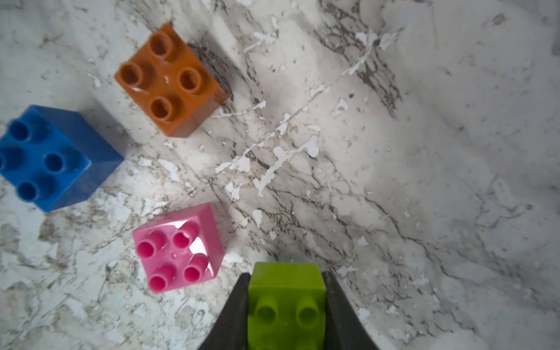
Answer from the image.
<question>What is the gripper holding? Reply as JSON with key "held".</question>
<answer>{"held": "green toy brick"}</answer>
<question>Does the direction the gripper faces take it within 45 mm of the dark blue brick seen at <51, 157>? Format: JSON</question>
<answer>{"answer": false}</answer>
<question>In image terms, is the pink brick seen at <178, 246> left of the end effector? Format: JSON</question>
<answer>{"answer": true}</answer>
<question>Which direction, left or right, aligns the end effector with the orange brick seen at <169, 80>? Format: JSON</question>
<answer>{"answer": "left"}</answer>
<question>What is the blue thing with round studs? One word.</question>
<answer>Brick</answer>
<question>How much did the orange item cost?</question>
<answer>The photo doesn't show its price, so I can't tell.</answer>
